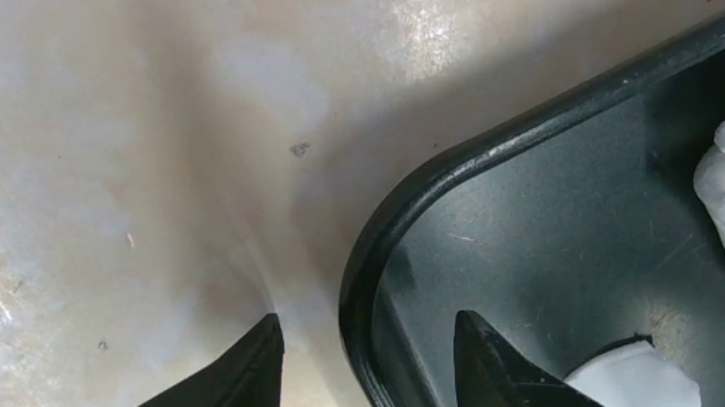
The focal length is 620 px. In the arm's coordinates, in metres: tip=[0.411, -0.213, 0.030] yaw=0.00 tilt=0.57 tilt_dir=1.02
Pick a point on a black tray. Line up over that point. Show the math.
Black tray: at (613, 81)
Going straight down, the gripper lands at: (372, 326)
Offset right in the picture ~ 0.047 m
Offset up in the picture ~ 0.058 m
Picture right, in the arm's axes = (cos(yaw), sin(yaw)) = (cos(0.00), sin(0.00)) = (1.000, 0.000)
Picture up, in the arm's axes = (-sin(yaw), cos(yaw)) = (0.000, 1.000)
Move = offset right * picture right + offset up * picture up = 0.047 * (1.000, 0.000) + 0.058 * (0.000, 1.000) = (0.047, 0.058) m
Goal = tip + move = (0.411, -0.213) + (0.047, 0.058) = (0.458, -0.155) m
Length of the move = sqrt(0.047**2 + 0.058**2) = 0.075 m
Lined up to begin with (within 0.02 m)? 0.075 >= 0.02, so no
